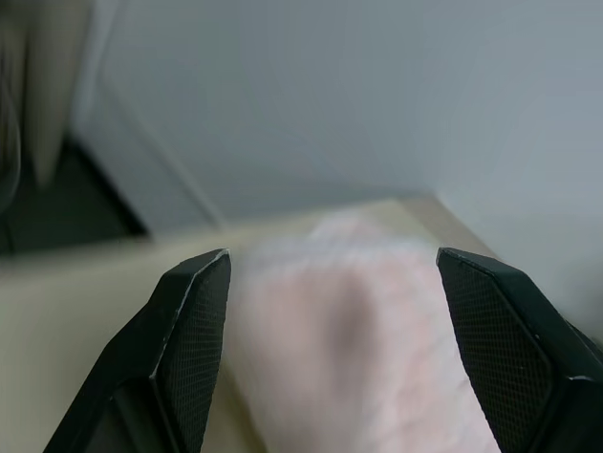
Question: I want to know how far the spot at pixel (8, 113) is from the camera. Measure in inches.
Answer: Close to 35.3 inches.

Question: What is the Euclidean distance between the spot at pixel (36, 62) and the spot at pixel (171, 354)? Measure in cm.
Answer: Around 107.4 centimeters.

